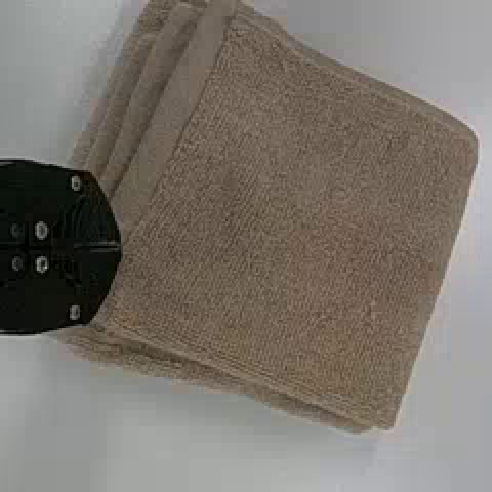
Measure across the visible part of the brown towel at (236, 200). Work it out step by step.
Physical span: about 21.2 cm
Endpoints: (77, 155), (446, 260)
Span in pixels = sqrt((446 - 77)^2 + (260 - 155)^2) = 384 px
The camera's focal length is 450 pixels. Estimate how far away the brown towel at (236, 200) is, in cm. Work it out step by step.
Depth = focal length * physical span / span in pixels = 450 * 21.2 / 384 = 24.8 cm
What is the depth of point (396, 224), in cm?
25.1
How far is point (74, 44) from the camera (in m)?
0.238
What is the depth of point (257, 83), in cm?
23.5
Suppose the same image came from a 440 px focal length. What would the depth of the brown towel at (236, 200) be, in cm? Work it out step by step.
Depth = focal length * physical span / span in pixels = 440 * 21.2 / 384 = 24.3 cm
